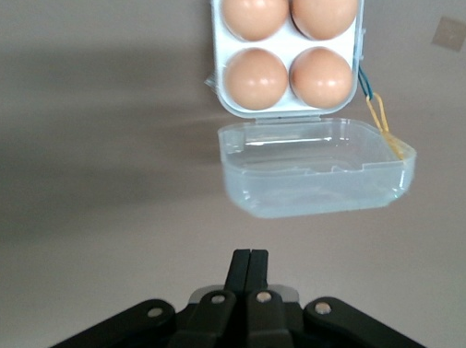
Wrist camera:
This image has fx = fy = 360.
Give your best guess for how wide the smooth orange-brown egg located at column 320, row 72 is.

0.043 m wide.

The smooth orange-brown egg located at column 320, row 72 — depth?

Around 0.237 m.

